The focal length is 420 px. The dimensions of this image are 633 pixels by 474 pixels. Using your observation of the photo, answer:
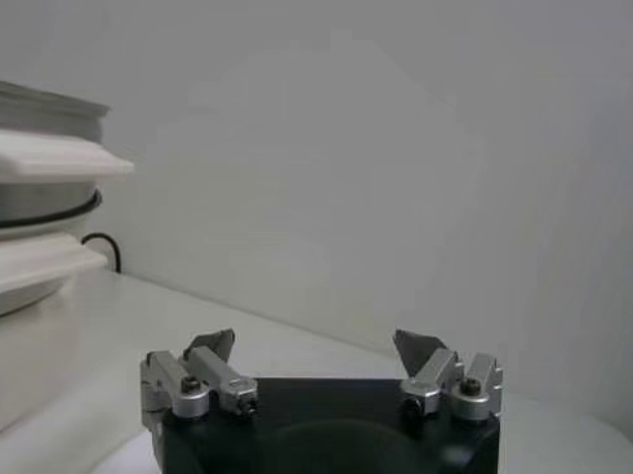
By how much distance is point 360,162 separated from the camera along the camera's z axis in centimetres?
48.9

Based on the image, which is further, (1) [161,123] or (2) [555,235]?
(1) [161,123]

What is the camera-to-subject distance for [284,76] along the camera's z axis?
0.495 m

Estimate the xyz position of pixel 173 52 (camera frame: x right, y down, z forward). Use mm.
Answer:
(-180, -232, 520)

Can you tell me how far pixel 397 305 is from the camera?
0.507 meters

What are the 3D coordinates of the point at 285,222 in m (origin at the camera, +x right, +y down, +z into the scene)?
(-0.039, -0.018, 0.518)

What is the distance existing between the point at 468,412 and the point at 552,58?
416mm

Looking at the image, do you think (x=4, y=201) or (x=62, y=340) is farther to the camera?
(x=62, y=340)

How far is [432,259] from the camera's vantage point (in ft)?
1.605

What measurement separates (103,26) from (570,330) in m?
0.673

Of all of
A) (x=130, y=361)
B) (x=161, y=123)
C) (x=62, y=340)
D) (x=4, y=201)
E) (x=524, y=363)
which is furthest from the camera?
(x=161, y=123)

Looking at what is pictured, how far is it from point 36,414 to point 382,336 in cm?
36.0

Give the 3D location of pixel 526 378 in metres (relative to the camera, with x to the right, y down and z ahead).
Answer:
(0.240, 0.162, 0.493)

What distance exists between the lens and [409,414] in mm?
148

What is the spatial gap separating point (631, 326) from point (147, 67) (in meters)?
0.637

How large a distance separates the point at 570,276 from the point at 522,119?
17.6 cm

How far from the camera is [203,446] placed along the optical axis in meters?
0.123

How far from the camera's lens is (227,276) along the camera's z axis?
0.545 m

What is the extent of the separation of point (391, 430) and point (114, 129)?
547 mm

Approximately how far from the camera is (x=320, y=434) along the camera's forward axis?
5.18 inches

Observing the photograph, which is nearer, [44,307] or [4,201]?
[4,201]

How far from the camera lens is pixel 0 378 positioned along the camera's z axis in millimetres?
247

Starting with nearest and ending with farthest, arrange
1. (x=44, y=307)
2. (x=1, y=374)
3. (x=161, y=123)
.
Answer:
(x=1, y=374) < (x=44, y=307) < (x=161, y=123)
